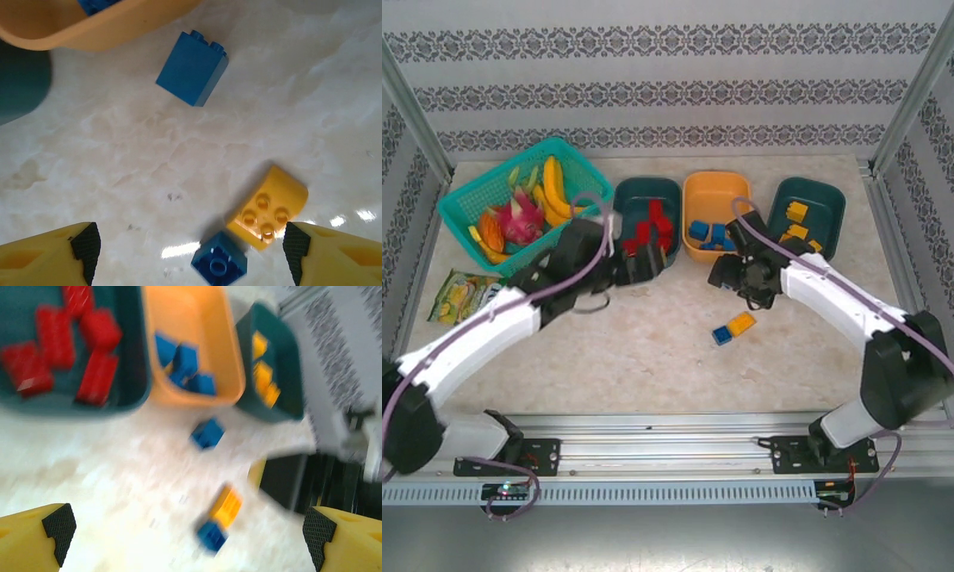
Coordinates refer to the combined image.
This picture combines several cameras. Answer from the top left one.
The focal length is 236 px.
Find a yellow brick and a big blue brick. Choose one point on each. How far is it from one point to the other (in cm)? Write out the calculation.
Yellow brick: pixel (267, 206), depth: about 16.6 cm
Big blue brick: pixel (192, 66), depth: about 15.3 cm
Offset across the image: about 10.8 cm
Depth offset = 16.6 - 15.3 = 1.3 cm
Straight-line distance = sqrt(offset across the image^2 + depth offset^2) = sqrt(10.8^2 + 1.3^2) = 10.9 cm
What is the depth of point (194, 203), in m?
0.202
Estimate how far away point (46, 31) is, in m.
0.184
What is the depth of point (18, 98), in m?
0.190
